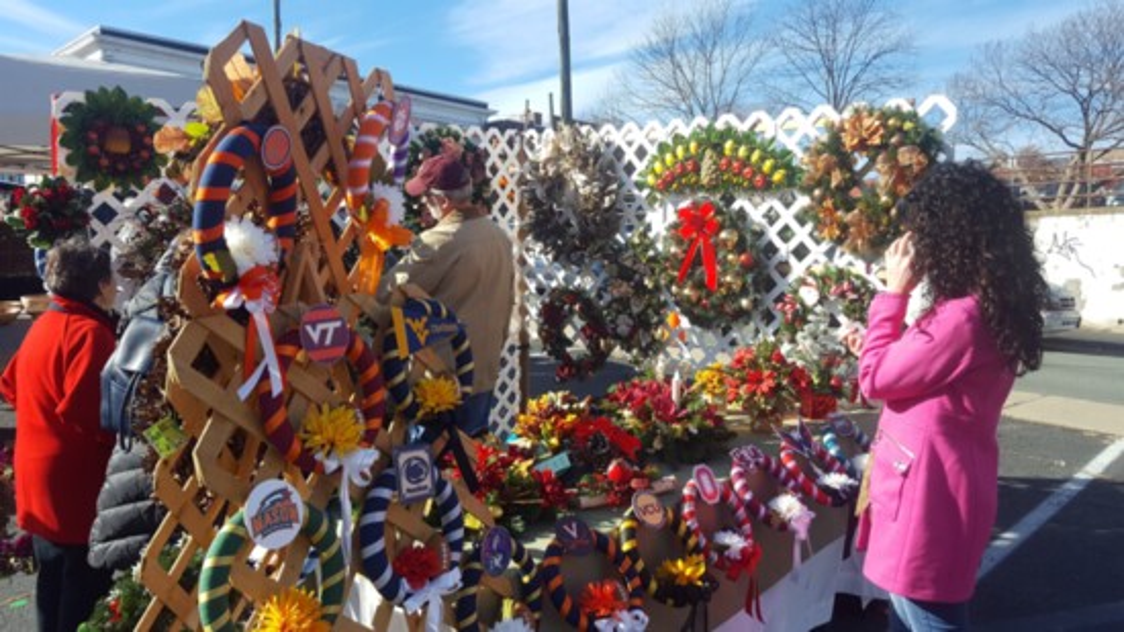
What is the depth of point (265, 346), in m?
1.52
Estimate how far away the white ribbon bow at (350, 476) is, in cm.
169.4
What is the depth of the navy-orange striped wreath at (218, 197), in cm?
145.2
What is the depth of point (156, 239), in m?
2.65
